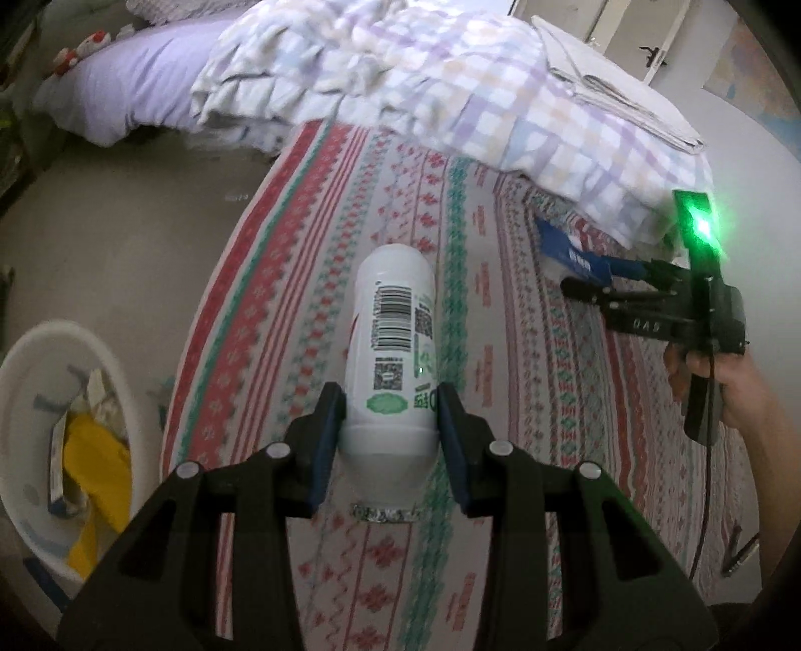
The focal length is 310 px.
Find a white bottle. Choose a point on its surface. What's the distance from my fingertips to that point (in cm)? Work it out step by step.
Where the fingertips would meet: pixel (388, 395), depth: about 13.1 cm
White bottle: pixel (388, 434), depth: about 9.2 cm
Ahead = object depth - fingertip depth = 9.2 - 13.1 = -3.9 cm
Right of the fingertips: about 0.0 cm
Down from the fingertips: about 0.3 cm
Total distance = sqrt(ahead^2 + right^2 + down^2) = sqrt((-3.9)^2 + 0.0^2 + 0.3^2) = 3.9 cm
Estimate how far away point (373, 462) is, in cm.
9.0
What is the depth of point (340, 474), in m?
0.132
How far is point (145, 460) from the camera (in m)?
0.115
